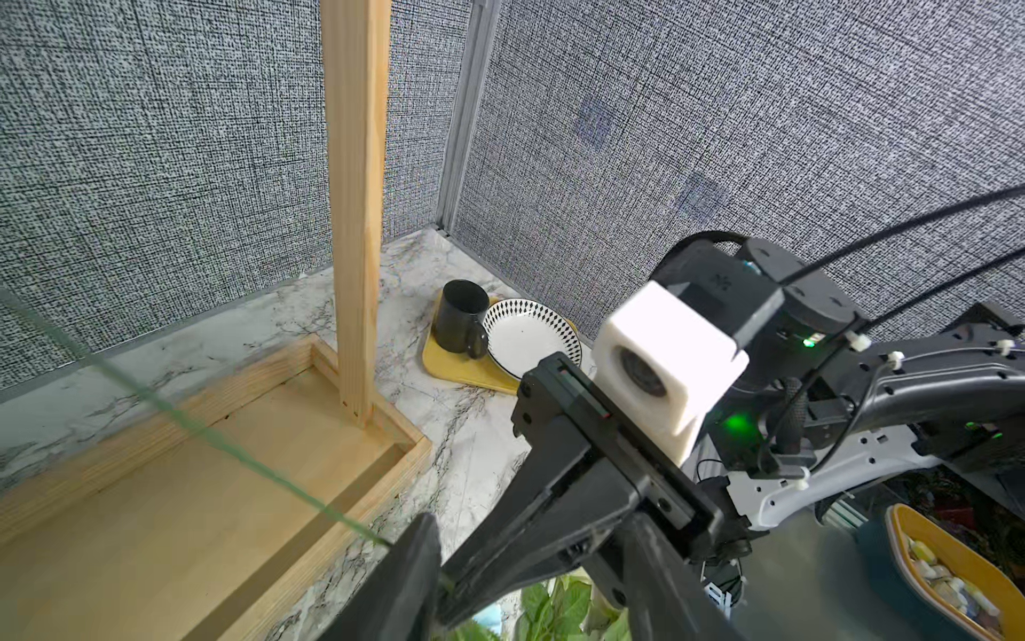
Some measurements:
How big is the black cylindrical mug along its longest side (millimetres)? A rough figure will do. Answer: 118mm
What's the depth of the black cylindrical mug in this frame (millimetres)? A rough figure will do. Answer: 599mm
